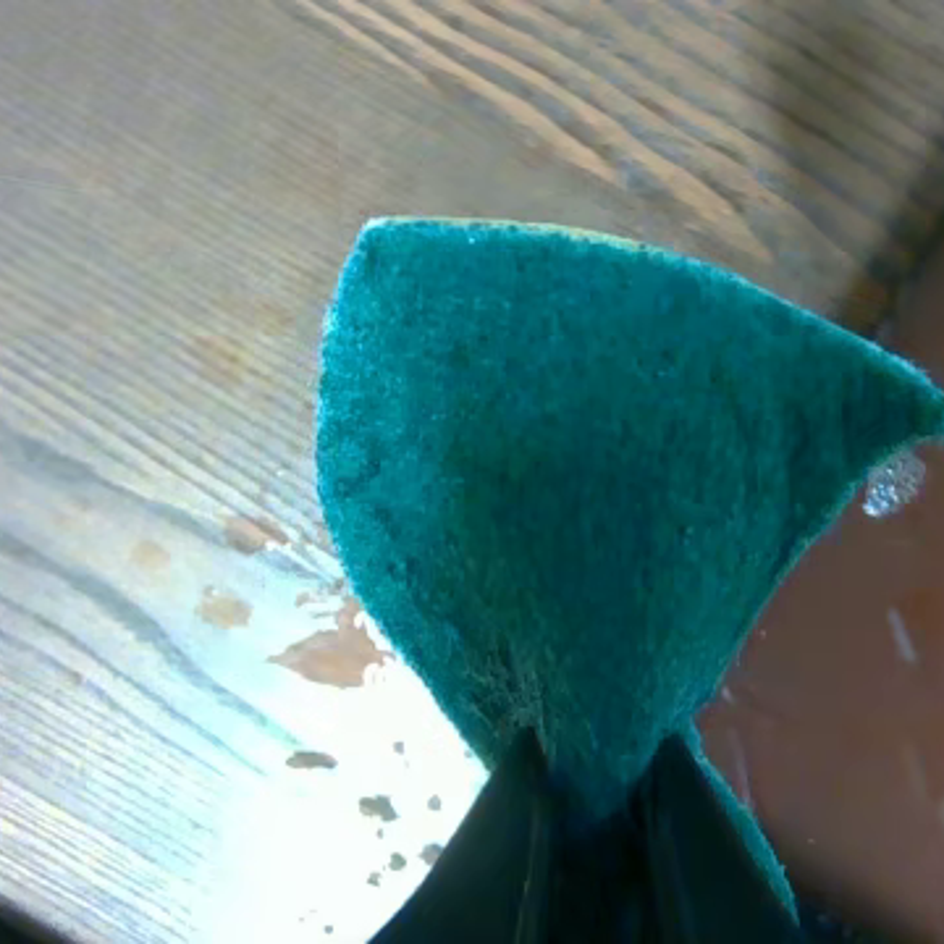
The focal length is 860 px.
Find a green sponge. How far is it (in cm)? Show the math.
Pixel: (604, 431)
Edges: (393, 640), (709, 269)
Size in the image = √((709 − 393)² + (640 − 269)²) = 487 px
Real size ≈ 5.5 cm
Depth = focal length × real size ÷ size in the image = 860 × 5.5 ÷ 487 = 9.7 cm
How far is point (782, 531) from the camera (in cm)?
9.0
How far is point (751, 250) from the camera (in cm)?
30.0
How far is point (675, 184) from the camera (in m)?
0.301
